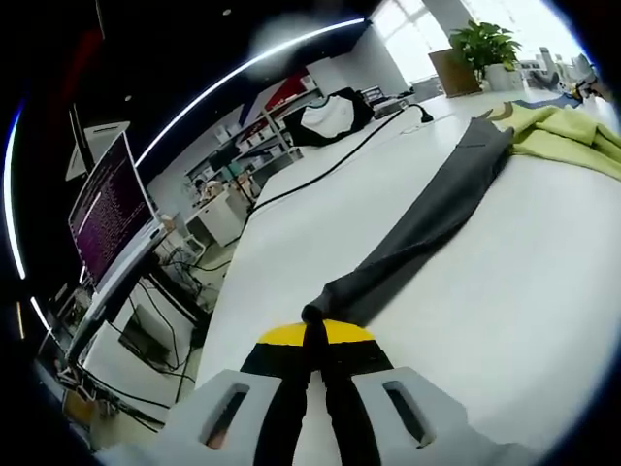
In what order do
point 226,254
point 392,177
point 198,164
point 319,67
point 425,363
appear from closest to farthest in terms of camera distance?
point 425,363
point 392,177
point 226,254
point 319,67
point 198,164

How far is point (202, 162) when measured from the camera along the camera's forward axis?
4.62 metres

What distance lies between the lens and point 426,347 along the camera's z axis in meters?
0.08

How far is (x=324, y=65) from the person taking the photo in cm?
387.0

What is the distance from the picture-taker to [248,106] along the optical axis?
4.30 meters

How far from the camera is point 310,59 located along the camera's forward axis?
3772 mm

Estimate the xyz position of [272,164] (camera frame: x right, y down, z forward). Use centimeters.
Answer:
(-108.8, -158.4, 463.6)

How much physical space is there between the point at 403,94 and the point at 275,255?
3639 mm

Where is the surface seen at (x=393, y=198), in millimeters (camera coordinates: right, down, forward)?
(84, -35, 212)

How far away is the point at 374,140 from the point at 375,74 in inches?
187.67

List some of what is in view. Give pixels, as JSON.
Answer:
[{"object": "potted plant", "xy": [485, 48]}, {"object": "grey garment", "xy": [427, 218]}, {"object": "monitor", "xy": [107, 209]}, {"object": "black cable", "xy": [337, 165]}, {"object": "yellow-green garment", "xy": [569, 137]}]

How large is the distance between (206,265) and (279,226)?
321.4 cm

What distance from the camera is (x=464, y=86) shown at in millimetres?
602

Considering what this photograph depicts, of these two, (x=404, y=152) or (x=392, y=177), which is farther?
(x=404, y=152)

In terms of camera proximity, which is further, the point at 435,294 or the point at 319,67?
the point at 319,67

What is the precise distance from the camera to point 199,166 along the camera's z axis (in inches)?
183.11

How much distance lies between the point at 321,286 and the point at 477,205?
15.5 centimetres

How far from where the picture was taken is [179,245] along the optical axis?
67.36 inches
